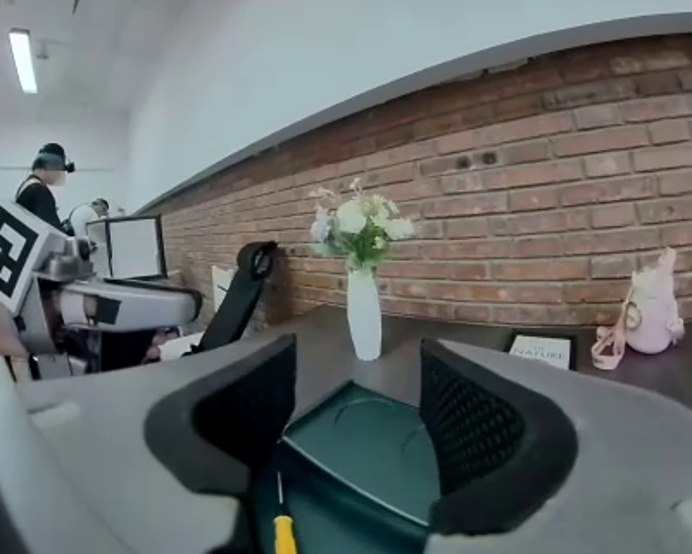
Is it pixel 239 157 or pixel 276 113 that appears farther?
pixel 239 157

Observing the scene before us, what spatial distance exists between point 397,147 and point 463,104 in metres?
0.229

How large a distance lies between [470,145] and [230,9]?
1.526 meters

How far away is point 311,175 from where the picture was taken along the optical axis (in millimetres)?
946

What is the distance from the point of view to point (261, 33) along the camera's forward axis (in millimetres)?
782

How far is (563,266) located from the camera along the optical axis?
1.692 feet

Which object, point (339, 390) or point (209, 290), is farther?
point (209, 290)

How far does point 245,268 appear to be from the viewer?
107.5 cm

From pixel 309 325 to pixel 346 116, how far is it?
71.9cm

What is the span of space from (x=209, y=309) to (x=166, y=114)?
1.635m

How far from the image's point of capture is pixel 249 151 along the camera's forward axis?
102.7cm

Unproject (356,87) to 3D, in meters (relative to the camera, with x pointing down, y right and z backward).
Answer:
(-0.516, 0.025, -0.589)

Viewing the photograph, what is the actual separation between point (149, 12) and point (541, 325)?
3488 millimetres

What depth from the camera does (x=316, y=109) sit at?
693 millimetres

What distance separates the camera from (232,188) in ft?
4.431

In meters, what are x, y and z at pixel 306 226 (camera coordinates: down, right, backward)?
(-0.197, -0.161, -1.023)

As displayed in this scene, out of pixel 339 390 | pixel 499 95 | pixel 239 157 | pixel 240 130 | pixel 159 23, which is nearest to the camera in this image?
pixel 339 390

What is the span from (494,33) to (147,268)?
216.9 cm

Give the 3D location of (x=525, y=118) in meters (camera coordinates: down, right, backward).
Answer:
(-0.365, 0.442, -0.471)

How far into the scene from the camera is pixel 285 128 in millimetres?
813

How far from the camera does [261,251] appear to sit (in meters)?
0.989

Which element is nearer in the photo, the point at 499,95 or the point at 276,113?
the point at 499,95

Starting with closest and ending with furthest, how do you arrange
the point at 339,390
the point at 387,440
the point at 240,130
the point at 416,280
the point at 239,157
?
the point at 387,440 → the point at 339,390 → the point at 416,280 → the point at 240,130 → the point at 239,157
